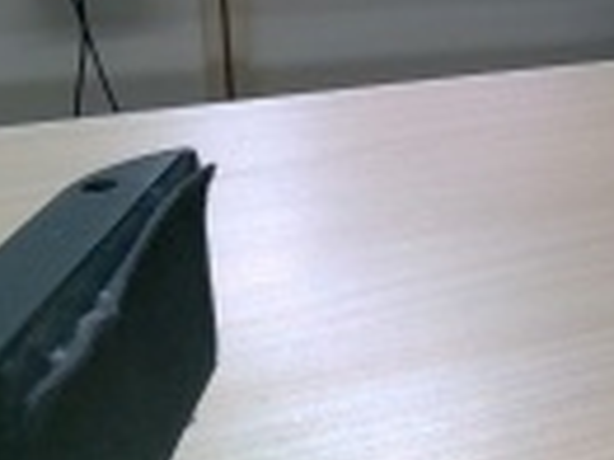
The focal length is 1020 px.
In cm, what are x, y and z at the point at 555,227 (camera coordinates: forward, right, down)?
(34.7, 8.7, -0.1)

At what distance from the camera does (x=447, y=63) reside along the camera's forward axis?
1.54 m

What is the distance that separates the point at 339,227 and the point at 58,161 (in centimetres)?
14.1

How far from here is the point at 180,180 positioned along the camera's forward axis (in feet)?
0.32

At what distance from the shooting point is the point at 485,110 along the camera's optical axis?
476 millimetres

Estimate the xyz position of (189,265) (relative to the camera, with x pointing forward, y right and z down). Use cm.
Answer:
(9.8, -1.0, 0.3)

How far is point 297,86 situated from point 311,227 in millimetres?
1177

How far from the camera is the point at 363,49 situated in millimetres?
1512

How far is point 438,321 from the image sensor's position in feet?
0.95

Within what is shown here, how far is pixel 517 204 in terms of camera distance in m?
0.37

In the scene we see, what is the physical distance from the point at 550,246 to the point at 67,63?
1192 mm

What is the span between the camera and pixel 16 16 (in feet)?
4.57

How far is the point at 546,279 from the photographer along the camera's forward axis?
30.8 centimetres

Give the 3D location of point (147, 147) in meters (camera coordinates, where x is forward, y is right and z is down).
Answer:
(0.450, -0.065, -0.036)

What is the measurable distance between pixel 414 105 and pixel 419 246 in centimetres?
16.8

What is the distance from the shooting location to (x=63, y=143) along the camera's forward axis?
0.46 m

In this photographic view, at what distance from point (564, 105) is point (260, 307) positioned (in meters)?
0.24
